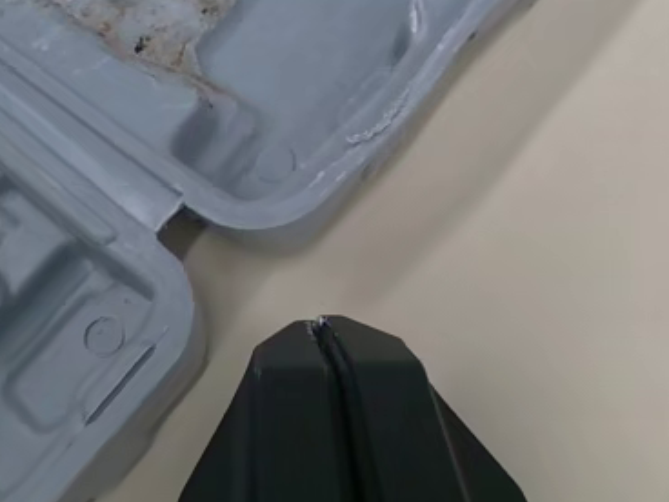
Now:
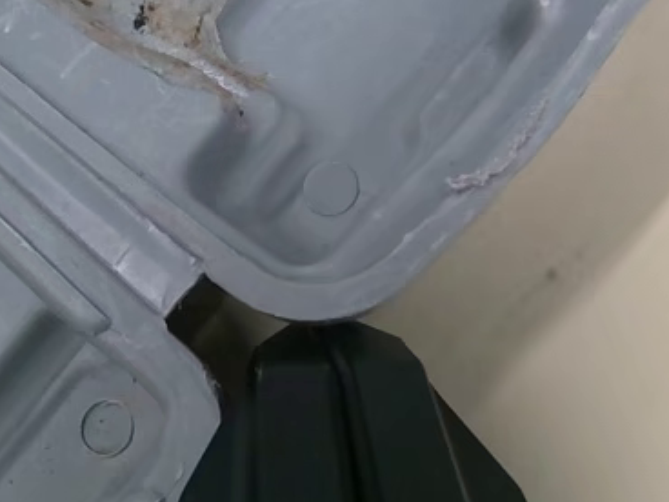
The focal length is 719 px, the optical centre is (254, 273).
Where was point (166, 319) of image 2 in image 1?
moved
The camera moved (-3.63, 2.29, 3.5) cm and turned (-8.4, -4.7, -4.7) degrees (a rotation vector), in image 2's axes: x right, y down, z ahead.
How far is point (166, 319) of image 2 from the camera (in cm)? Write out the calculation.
In image 1: it moved, so can't triangulate
Estimated depth ≈ 9.0 cm
